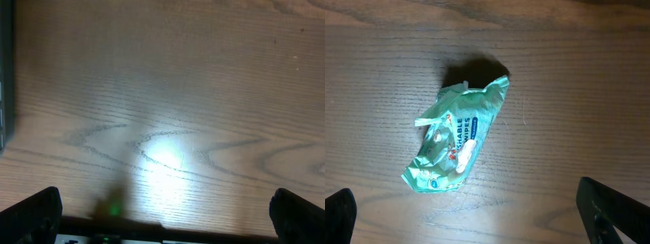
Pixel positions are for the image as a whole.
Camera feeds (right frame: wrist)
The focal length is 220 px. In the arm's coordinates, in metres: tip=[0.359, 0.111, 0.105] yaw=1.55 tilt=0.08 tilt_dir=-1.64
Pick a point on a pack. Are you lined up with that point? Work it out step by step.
Pack: pixel (456, 137)
Spot straight below the gripper: (467, 130)
Gap right in the picture ≈ -0.008 m
Gap up in the picture ≈ -0.005 m
Picture right, in the arm's axes = (cos(yaw), sin(yaw)) = (cos(1.55), sin(1.55)) = (0.021, 1.000)
Picture up, in the arm's axes = (-sin(yaw), cos(yaw)) = (-1.000, 0.021)
Move = gap right × picture right + gap up × picture up = -0.008 × (0.021, 1.000) + (-0.005) × (-1.000, 0.021) = (0.005, -0.008) m
Goal = tip + move = (0.359, 0.111) + (0.005, -0.008) = (0.364, 0.103) m
Length of the move = √(0.005² + (-0.008)²) = 0.009 m
Lined up (within 0.02 m)? 0.009 < 0.02, so yes
